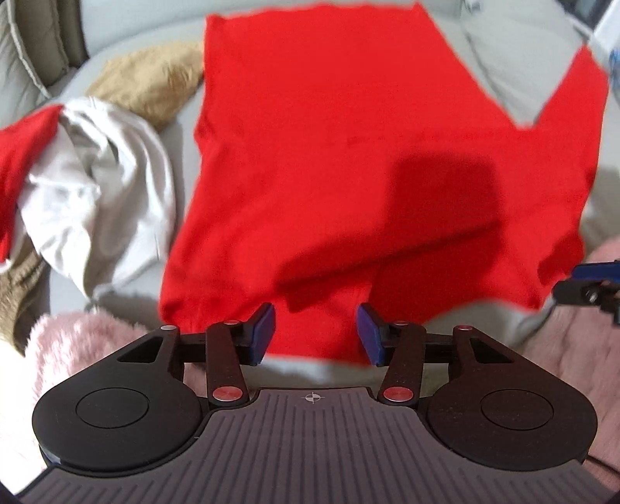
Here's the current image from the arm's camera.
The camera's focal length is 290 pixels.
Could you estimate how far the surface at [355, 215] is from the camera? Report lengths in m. Roughly 0.210 metres
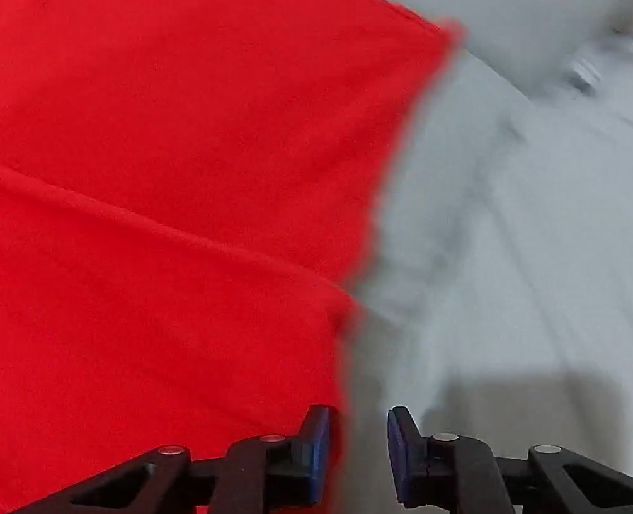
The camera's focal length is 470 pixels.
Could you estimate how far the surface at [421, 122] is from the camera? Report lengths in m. Roughly 0.318 metres
